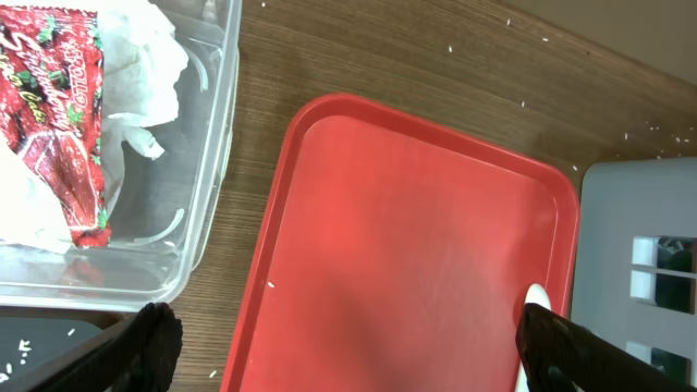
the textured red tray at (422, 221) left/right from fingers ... Right: 2.6 in
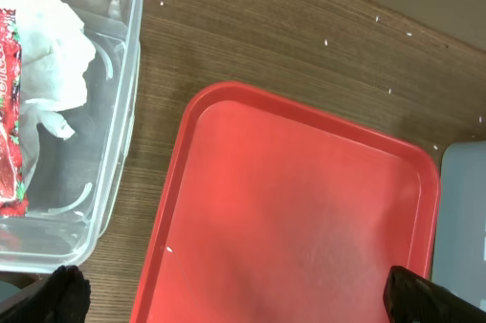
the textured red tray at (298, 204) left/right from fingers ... Right: 2.5 in
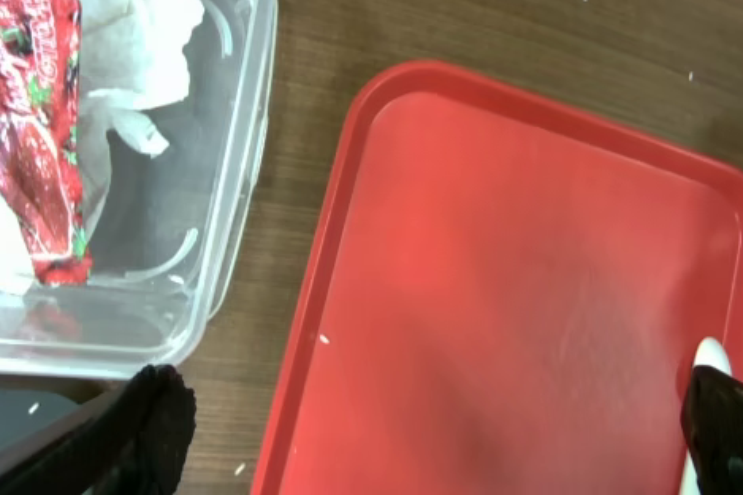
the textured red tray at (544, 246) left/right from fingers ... Right: 2.6 in
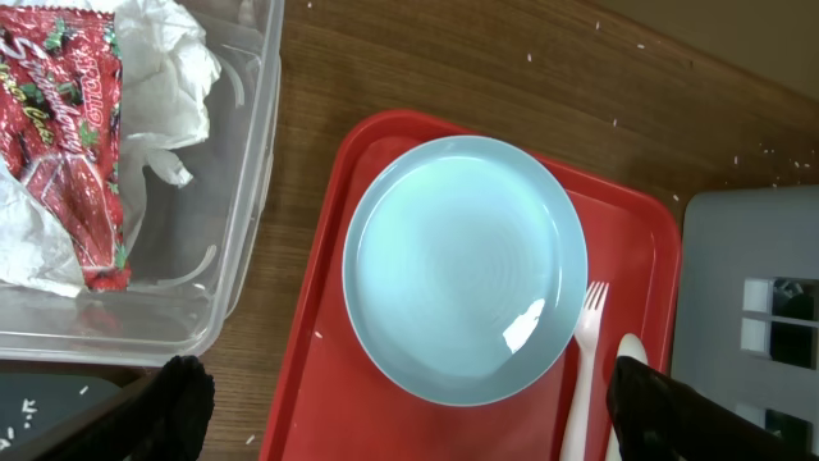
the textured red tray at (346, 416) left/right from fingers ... Left: 1.7 in
